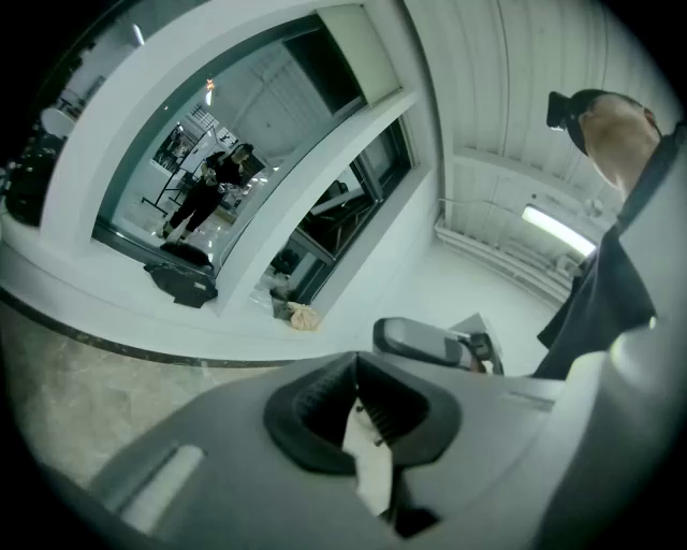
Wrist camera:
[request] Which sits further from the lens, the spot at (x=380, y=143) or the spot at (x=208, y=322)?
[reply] spot at (x=380, y=143)
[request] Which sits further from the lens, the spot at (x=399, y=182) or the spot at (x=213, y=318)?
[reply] spot at (x=399, y=182)
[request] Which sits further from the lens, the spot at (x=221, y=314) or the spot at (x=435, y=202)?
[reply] spot at (x=435, y=202)
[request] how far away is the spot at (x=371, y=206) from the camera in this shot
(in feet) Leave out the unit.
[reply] 4.8
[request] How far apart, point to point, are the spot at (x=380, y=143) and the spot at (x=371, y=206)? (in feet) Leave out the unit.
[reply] 2.2
